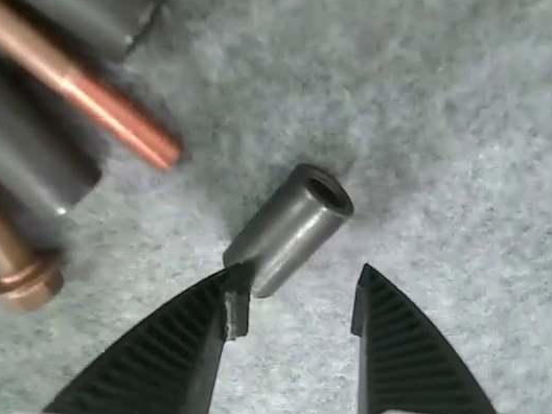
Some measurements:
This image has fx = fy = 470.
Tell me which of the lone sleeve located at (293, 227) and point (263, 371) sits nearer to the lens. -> the lone sleeve located at (293, 227)
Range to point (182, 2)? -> ~4.0 inches
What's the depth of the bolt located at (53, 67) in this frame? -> ~3.8 inches
